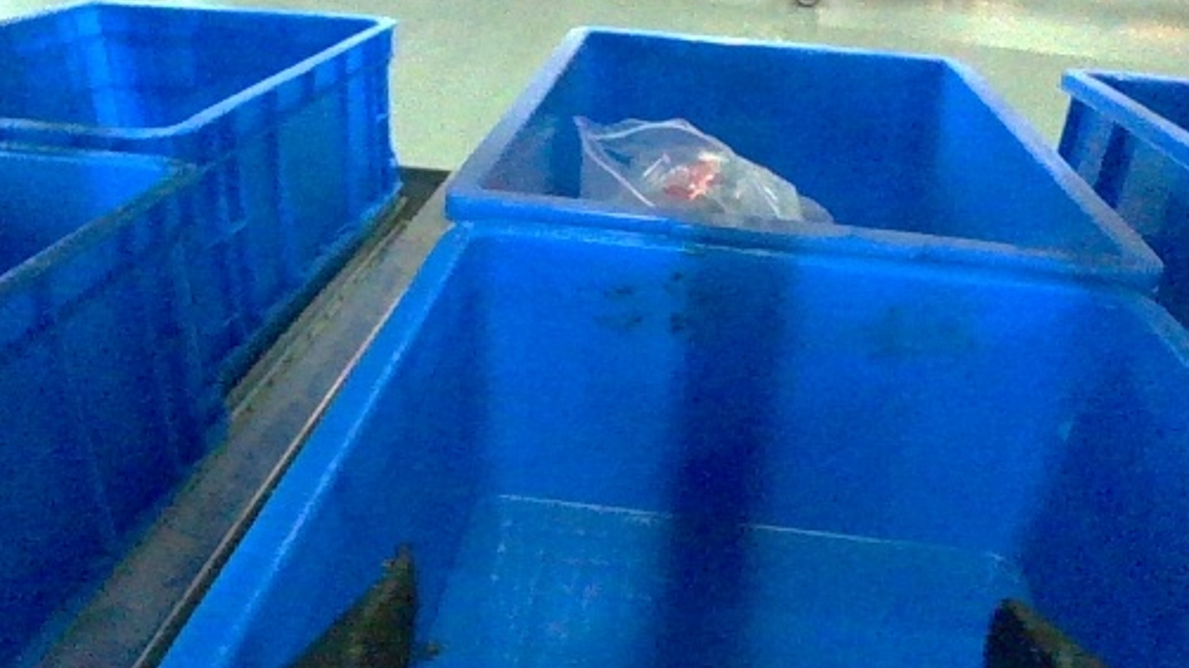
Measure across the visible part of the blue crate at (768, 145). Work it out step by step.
True size ≈ 34.7 cm
Edge pixels: (503, 118), (1073, 176)
Size in pixels = sqrt((1073 - 503)^2 + (176 - 118)^2) = 573 px
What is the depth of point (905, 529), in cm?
49.7
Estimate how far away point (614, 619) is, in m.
0.449
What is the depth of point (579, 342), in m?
0.469
